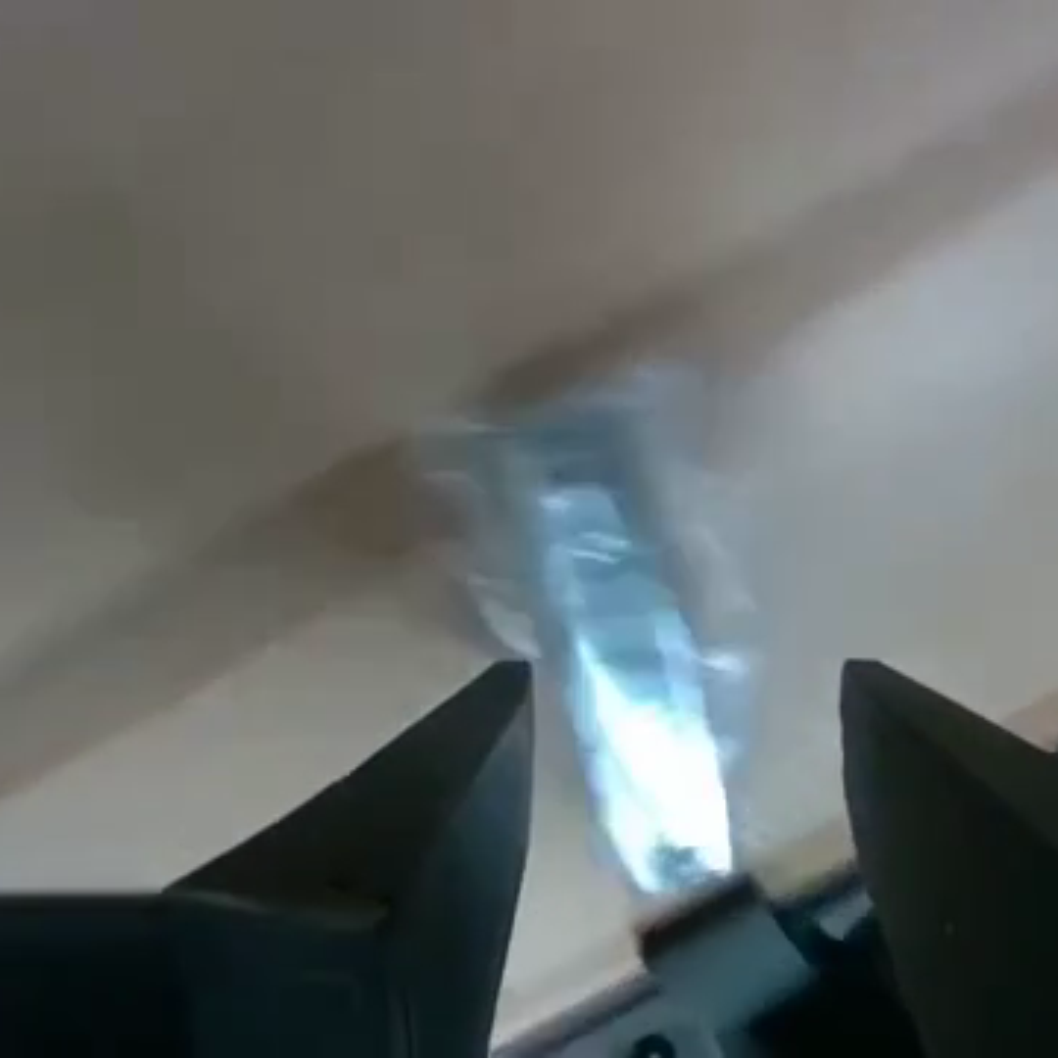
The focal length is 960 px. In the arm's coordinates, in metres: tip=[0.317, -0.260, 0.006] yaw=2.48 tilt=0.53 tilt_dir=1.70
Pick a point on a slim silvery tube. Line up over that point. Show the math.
Slim silvery tube: pixel (606, 636)
Going straight down, the gripper lands at: (649, 619)
Gap right in the picture ≈ -0.006 m
Gap up in the picture ≈ -0.001 m
Picture right, in the arm's axes = (cos(yaw), sin(yaw)) = (cos(2.48), sin(2.48)) = (-0.789, 0.614)
Picture up, in the arm's axes = (-sin(yaw), cos(yaw)) = (-0.614, -0.789)
Move = gap right × picture right + gap up × picture up = -0.006 × (-0.789, 0.614) + (-0.001) × (-0.614, -0.789) = (0.005, -0.003) m
New position = tip + move = (0.317, -0.260) + (0.005, -0.003) = (0.322, -0.263) m
Length of the move = √(0.005² + (-0.003)²) = 0.006 m
Lined up before moving (within 0.02 m)? 0.006 < 0.02, so yes
